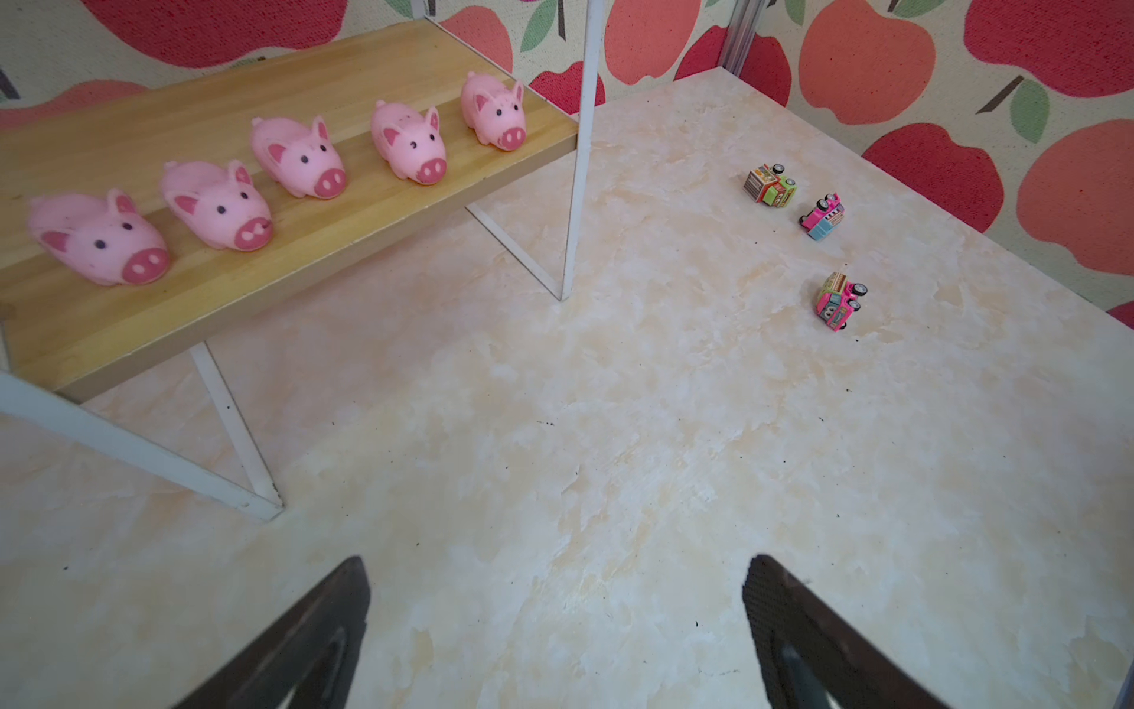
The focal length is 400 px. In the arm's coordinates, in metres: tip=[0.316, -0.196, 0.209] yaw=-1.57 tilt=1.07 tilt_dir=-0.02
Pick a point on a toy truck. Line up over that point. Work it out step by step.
Toy truck: pixel (840, 293)
Spot straight below the gripper: (543, 616)
Offset right in the picture ≈ 0.290 m
Offset up in the picture ≈ 0.247 m
Picture right, in the arm's axes = (cos(yaw), sin(yaw)) = (cos(-1.57), sin(-1.57)) = (0.001, -1.000)
Picture up, in the arm's axes = (-sin(yaw), cos(yaw)) = (1.000, 0.001)
Move = offset right × picture right + offset up × picture up = 0.290 × (0.001, -1.000) + 0.247 × (1.000, 0.001) = (0.247, -0.290) m
Target = tip + move = (0.316, -0.196) + (0.247, -0.290) = (0.563, -0.486) m
Length of the move = √(0.247² + (-0.290)²) = 0.381 m
Lined up to begin with (within 0.02 m)? 0.381 ≥ 0.02, so no
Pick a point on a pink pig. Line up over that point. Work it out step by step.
Pink pig: pixel (293, 149)
Spot straight below the gripper: (543, 616)
Offset right in the picture ≈ -0.125 m
Offset up in the picture ≈ 0.171 m
Picture right, in the arm's axes = (cos(yaw), sin(yaw)) = (cos(-1.57), sin(-1.57)) = (0.001, -1.000)
Picture up, in the arm's axes = (-sin(yaw), cos(yaw)) = (1.000, 0.001)
Move = offset right × picture right + offset up × picture up = -0.125 × (0.001, -1.000) + 0.171 × (1.000, 0.001) = (0.171, 0.125) m
Target = tip + move = (0.316, -0.196) + (0.171, 0.125) = (0.487, -0.071) m
Length of the move = √(0.171² + 0.125²) = 0.212 m
Lined up to begin with (within 0.02 m)? 0.212 ≥ 0.02, so no
